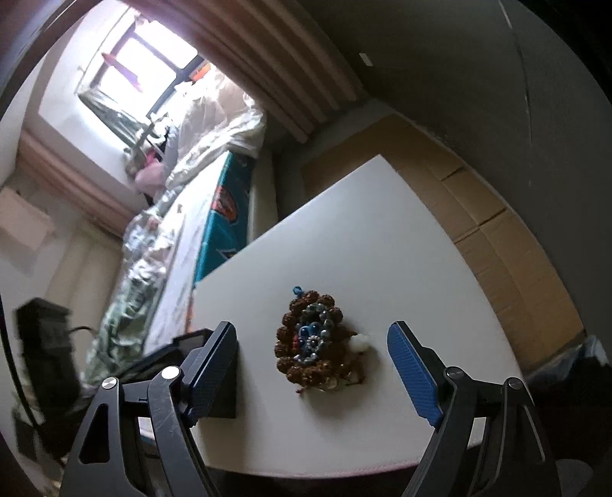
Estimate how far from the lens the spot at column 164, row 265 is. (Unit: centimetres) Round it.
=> 69
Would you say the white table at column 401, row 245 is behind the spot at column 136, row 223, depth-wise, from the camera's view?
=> no
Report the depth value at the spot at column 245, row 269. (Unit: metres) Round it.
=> 0.38
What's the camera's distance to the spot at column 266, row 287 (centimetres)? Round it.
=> 33
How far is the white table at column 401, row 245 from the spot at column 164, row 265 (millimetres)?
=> 740
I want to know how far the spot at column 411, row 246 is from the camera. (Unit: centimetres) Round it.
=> 22
